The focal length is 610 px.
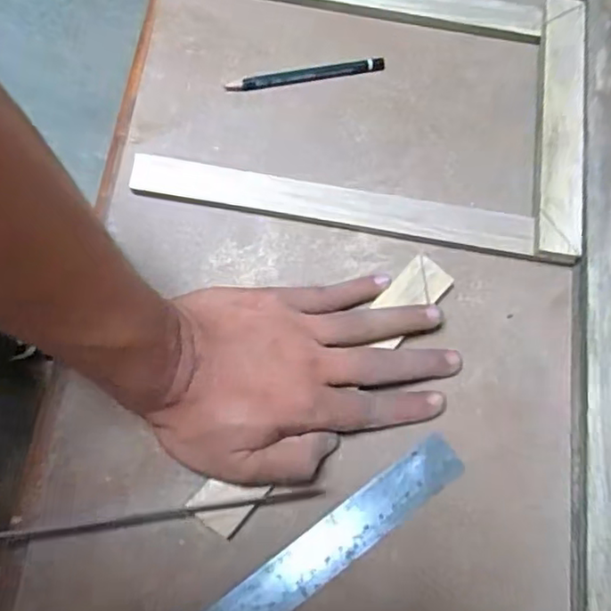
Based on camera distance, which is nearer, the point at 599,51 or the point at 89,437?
the point at 89,437

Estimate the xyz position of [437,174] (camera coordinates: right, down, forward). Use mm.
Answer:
(90, -90, 414)

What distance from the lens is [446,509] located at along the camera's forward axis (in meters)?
0.37

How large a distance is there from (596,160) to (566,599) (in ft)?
0.89

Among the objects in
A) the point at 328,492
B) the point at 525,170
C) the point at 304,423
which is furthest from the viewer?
the point at 525,170

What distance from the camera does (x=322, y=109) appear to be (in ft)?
1.39

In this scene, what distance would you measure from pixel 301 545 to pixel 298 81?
30.3 cm

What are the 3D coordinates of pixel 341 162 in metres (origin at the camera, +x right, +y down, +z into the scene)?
(0.024, -0.097, 0.411)

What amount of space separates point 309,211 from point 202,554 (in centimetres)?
21.6

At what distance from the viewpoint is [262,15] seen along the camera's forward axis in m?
0.43

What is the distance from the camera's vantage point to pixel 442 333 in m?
0.39

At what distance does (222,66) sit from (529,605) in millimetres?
391

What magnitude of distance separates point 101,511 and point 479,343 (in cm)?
25.0

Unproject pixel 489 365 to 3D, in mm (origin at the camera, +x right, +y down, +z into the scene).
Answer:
(118, 38, 393)

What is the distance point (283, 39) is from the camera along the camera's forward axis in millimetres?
430

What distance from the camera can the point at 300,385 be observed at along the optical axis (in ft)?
1.09

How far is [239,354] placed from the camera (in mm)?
335

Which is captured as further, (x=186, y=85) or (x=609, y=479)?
(x=186, y=85)

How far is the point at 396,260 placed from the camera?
39.9 centimetres

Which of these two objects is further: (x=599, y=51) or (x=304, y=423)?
(x=599, y=51)

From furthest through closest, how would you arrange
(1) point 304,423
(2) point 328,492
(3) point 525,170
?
(3) point 525,170 → (2) point 328,492 → (1) point 304,423

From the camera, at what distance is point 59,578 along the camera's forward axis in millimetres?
348

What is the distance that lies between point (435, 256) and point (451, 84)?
0.13 metres
